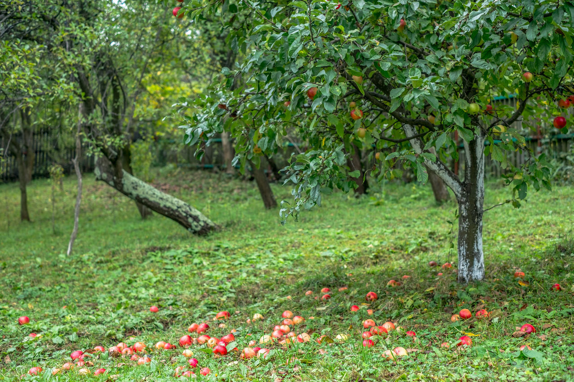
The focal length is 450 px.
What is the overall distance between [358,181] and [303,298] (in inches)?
289

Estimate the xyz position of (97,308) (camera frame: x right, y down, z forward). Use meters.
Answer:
(-2.03, 1.27, 4.87)

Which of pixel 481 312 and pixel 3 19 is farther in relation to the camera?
pixel 3 19

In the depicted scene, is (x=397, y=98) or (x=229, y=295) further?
(x=229, y=295)

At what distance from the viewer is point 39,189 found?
16375 mm

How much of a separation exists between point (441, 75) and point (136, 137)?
2001 cm

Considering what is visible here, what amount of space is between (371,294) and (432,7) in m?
2.41

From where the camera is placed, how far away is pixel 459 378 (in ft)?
7.61

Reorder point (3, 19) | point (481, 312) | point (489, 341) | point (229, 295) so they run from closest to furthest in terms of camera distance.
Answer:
point (489, 341) < point (481, 312) < point (229, 295) < point (3, 19)

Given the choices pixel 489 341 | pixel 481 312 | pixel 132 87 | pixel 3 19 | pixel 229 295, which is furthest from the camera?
pixel 132 87

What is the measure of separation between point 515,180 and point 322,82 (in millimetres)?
1818

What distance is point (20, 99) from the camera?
5.97m

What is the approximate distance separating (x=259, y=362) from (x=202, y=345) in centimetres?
75

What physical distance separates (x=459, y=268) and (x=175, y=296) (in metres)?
2.99

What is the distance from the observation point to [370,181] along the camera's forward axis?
498 inches

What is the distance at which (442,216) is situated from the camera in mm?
7871

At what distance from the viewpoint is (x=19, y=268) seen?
22.9 ft

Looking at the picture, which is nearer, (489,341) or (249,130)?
(489,341)

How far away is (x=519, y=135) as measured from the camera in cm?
317

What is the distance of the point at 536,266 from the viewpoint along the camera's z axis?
4211 mm

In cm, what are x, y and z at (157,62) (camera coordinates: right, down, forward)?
(-270, -269, 945)

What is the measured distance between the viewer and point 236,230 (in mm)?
8594

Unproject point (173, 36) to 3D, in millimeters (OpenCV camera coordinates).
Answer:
(-2312, -3159, 9258)
